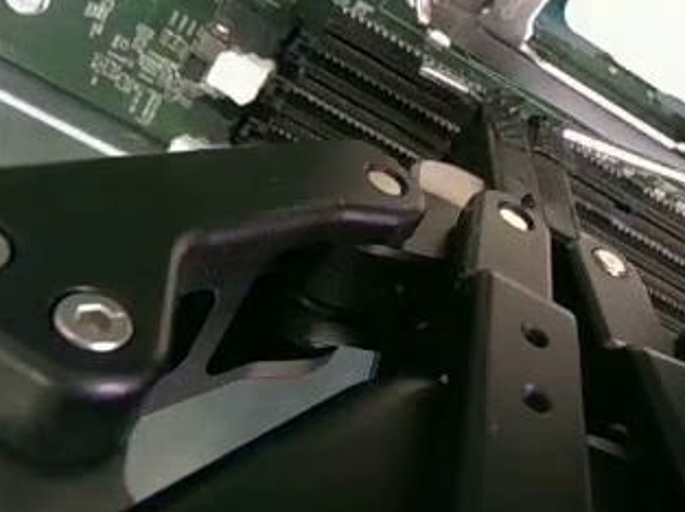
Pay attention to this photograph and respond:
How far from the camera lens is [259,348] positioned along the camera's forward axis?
107 millimetres

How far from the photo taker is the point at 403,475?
7.7cm

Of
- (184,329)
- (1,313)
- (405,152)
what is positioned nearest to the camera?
(1,313)

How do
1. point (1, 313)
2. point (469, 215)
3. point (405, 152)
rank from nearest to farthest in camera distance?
point (1, 313), point (469, 215), point (405, 152)

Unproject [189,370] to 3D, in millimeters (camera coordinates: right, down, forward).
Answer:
(-16, 12, 97)

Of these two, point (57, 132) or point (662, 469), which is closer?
point (662, 469)

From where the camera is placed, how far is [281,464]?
0.241 ft

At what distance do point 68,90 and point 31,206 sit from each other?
10.3cm

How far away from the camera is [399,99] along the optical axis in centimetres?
16.4

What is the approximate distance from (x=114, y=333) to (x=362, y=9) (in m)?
0.098

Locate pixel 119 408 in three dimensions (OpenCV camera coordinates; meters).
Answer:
(-0.017, 0.012, 0.071)

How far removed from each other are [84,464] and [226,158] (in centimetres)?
3.9

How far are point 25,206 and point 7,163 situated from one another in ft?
0.297

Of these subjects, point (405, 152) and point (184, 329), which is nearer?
point (184, 329)

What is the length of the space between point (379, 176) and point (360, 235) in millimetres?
11

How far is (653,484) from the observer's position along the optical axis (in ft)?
0.278

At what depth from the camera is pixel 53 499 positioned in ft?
0.233

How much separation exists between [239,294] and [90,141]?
0.297 feet

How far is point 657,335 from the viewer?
10.9cm

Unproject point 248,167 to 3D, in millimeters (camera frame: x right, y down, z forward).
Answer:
(-10, -10, 101)

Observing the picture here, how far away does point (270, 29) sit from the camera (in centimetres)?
14.2

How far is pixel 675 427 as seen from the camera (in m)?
0.087

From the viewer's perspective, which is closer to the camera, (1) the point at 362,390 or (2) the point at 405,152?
(1) the point at 362,390
